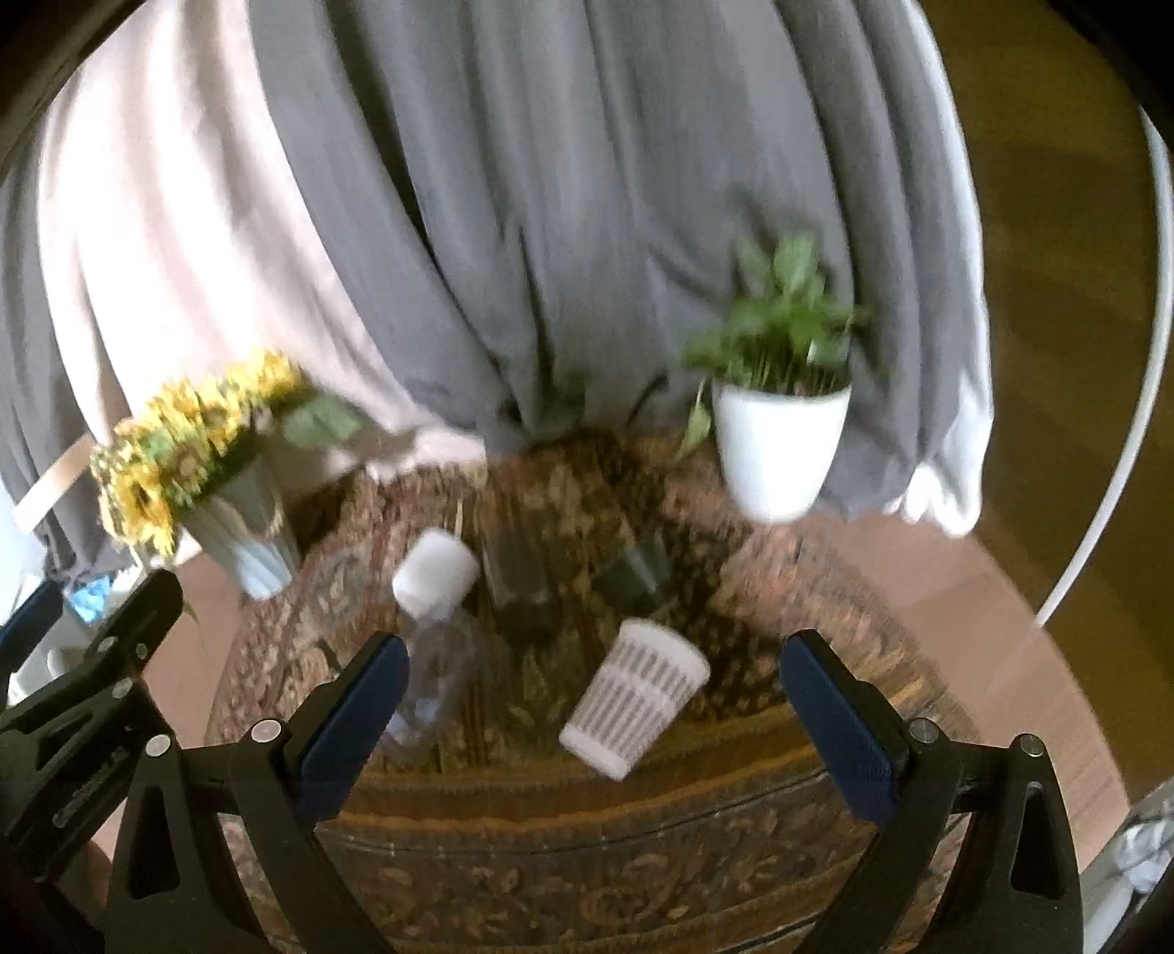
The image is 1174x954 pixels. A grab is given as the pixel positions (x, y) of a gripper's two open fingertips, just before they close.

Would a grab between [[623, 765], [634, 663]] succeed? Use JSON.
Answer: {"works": false, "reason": "too_narrow"}

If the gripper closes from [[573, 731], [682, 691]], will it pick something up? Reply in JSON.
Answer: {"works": false, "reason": "too_narrow"}

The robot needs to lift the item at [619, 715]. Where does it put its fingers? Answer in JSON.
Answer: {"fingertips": [[581, 684], [682, 733]]}

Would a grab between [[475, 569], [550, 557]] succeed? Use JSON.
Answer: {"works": true}

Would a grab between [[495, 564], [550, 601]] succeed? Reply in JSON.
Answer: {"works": false, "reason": "too_narrow"}

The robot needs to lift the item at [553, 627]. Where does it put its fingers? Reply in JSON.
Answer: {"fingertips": [[481, 595], [562, 575]]}

